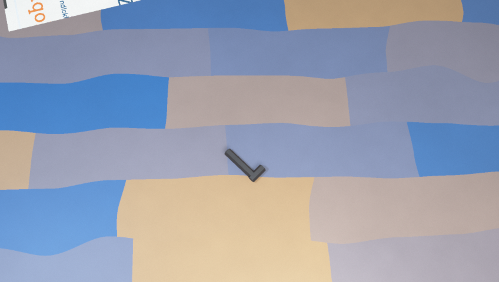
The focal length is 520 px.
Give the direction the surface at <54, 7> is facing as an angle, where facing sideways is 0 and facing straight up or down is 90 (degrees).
90
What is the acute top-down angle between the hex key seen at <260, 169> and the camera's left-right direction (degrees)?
44
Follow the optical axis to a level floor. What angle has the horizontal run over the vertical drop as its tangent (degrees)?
18
